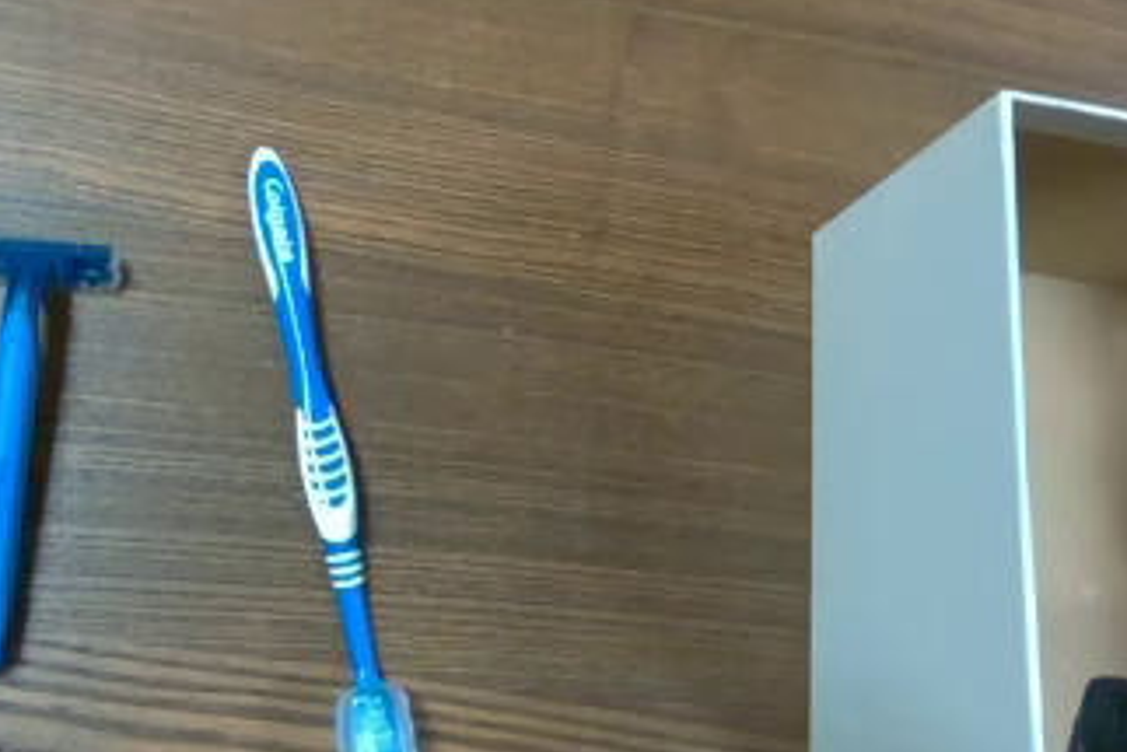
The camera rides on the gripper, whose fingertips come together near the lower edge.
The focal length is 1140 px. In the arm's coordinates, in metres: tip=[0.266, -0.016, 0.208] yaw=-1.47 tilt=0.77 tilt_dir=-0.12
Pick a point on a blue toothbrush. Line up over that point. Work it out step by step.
Blue toothbrush: pixel (372, 701)
Spot straight below the gripper: (354, 689)
Error right in the picture ~ 0.005 m
Error up in the picture ~ -0.002 m
Picture right, in the arm's axes = (cos(yaw), sin(yaw)) = (cos(-1.47), sin(-1.47)) = (0.101, -0.995)
Picture up, in the arm's axes = (-sin(yaw), cos(yaw)) = (0.995, 0.101)
Move = error right * picture right + error up * picture up = 0.005 * (0.101, -0.995) + (-0.002) * (0.995, 0.101) = (-0.001, -0.005) m
Goal = tip + move = (0.266, -0.016) + (-0.001, -0.005) = (0.265, -0.021) m
Length of the move = sqrt((-0.001)**2 + (-0.005)**2) = 0.005 m
Lined up before moving (within 0.02 m)? 0.005 < 0.02, so yes
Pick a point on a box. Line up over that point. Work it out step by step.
Box: pixel (1072, 526)
Spot straight below the gripper: (354, 689)
Error right in the picture ~ 0.227 m
Error up in the picture ~ 0.050 m
Picture right, in the arm's axes = (cos(yaw), sin(yaw)) = (cos(-1.47), sin(-1.47)) = (0.101, -0.995)
Picture up, in the arm's axes = (-sin(yaw), cos(yaw)) = (0.995, 0.101)
Move = error right * picture right + error up * picture up = 0.227 * (0.101, -0.995) + 0.050 * (0.995, 0.101) = (0.073, -0.221) m
Goal = tip + move = (0.266, -0.016) + (0.073, -0.221) = (0.339, -0.237) m
Length of the move = sqrt(0.073**2 + (-0.221)**2) = 0.233 m
Lined up before moving (within 0.02 m)? 0.233 >= 0.02, so no
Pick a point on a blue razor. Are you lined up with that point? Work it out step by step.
Blue razor: pixel (40, 264)
Spot straight below the gripper: (354, 689)
Error right in the picture ~ -0.089 m
Error up in the picture ~ 0.107 m
Picture right, in the arm's axes = (cos(yaw), sin(yaw)) = (cos(-1.47), sin(-1.47)) = (0.101, -0.995)
Picture up, in the arm's axes = (-sin(yaw), cos(yaw)) = (0.995, 0.101)
Move = error right * picture right + error up * picture up = -0.089 * (0.101, -0.995) + 0.107 * (0.995, 0.101) = (0.097, 0.099) m
Goal = tip + move = (0.266, -0.016) + (0.097, 0.099) = (0.363, 0.083) m
Length of the move = sqrt(0.097**2 + 0.099**2) = 0.139 m
Lined up (within 0.02 m)? 0.139 >= 0.02, so no
